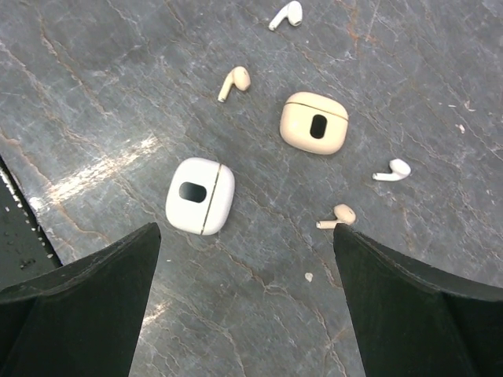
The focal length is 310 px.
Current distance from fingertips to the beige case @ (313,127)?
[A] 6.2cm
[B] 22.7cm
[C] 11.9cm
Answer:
[C] 11.9cm
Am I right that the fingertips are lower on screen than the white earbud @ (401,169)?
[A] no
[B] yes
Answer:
[B] yes
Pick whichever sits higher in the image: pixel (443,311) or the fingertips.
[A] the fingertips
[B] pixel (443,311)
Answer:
[A] the fingertips
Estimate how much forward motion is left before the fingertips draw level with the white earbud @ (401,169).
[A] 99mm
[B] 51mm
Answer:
[A] 99mm
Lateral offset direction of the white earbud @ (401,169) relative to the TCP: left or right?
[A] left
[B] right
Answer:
[B] right
